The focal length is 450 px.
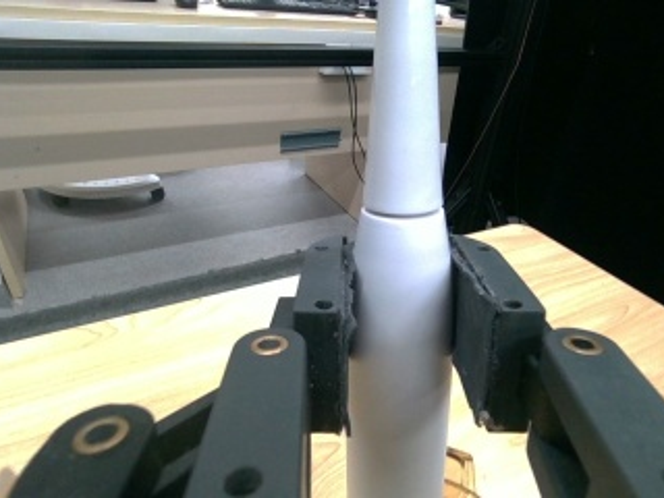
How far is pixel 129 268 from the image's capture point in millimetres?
1334

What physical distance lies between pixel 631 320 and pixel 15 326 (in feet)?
4.157

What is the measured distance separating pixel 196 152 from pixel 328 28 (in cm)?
50.7

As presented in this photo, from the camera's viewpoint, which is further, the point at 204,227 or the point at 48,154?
the point at 204,227

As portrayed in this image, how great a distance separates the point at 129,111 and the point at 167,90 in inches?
4.17

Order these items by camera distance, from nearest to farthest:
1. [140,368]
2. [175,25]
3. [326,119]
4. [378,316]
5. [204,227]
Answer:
[378,316] < [140,368] < [175,25] < [326,119] < [204,227]

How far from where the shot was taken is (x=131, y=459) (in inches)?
2.10

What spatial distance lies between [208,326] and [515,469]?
255mm

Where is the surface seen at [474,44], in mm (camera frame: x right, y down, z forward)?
(391, -561, 1213)

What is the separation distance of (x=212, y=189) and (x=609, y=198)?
138.3cm

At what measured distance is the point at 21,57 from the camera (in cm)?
74.6

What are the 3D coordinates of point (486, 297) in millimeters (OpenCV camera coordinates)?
(27, 9, 79)

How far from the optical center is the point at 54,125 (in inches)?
42.49

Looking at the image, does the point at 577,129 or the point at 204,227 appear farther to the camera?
the point at 204,227

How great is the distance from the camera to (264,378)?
0.206 ft

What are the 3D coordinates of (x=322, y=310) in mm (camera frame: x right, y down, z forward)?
(-1, 10, 75)

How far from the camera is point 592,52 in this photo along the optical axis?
1036 millimetres

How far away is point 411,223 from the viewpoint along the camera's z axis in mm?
90

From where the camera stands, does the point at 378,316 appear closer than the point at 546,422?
No

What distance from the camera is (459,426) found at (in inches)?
12.42

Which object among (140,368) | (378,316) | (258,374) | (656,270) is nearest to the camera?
(258,374)

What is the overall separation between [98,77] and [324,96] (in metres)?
0.614

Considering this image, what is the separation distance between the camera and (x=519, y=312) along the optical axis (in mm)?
73
